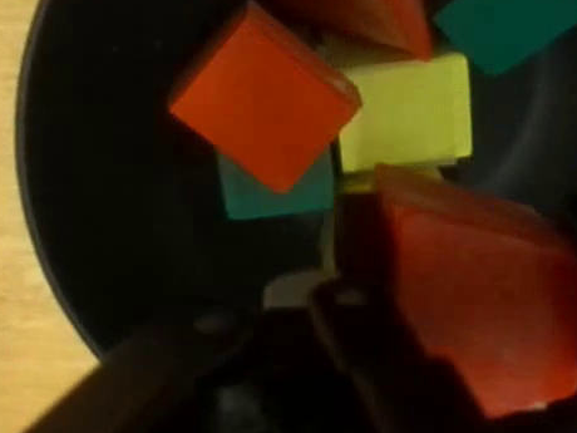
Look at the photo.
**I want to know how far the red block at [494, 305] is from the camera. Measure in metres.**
0.156 m

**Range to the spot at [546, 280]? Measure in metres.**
0.156 m

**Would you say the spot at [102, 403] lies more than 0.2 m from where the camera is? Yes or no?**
No

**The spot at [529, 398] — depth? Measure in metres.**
0.160 m

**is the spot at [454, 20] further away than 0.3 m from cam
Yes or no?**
No

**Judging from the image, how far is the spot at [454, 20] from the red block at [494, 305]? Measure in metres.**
0.084 m

